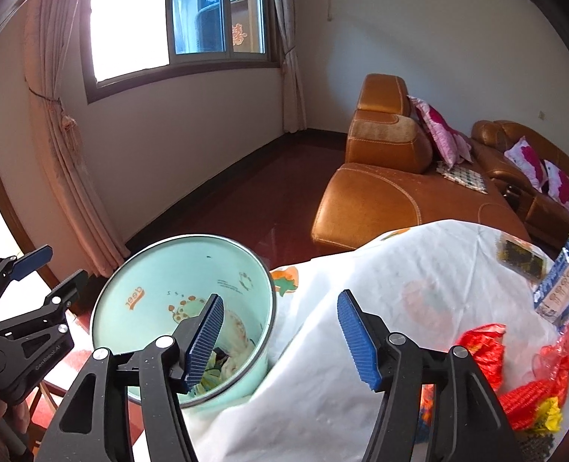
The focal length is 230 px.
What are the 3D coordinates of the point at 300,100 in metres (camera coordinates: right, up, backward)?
(0.175, 1.406, -2.211)

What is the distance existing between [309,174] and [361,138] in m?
0.897

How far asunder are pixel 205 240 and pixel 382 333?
26.8cm

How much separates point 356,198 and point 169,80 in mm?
1176

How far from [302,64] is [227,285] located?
2.592m

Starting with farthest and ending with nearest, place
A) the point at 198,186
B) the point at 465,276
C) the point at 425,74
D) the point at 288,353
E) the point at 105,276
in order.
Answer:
the point at 425,74, the point at 198,186, the point at 105,276, the point at 465,276, the point at 288,353

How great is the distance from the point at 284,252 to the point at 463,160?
1.450 meters

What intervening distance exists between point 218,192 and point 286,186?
509mm

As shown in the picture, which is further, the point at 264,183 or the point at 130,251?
the point at 264,183

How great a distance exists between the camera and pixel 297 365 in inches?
6.00

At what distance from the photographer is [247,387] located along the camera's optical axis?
164 millimetres

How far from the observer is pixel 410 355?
0.062 m

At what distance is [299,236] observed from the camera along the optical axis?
4.148ft

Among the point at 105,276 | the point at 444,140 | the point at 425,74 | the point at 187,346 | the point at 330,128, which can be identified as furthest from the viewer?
the point at 330,128

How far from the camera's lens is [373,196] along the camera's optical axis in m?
0.802

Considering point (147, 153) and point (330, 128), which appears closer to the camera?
point (147, 153)

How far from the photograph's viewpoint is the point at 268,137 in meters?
2.154

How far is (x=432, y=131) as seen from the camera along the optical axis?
1.059 metres

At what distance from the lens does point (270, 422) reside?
0.379 ft

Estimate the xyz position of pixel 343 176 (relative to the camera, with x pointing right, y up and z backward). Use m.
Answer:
(0.238, 0.223, -0.902)

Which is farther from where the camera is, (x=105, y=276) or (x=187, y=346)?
(x=105, y=276)

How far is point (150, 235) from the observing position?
118.1 centimetres

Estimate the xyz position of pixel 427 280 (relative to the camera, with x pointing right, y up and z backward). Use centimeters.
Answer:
(15.5, -5.3, -21.3)
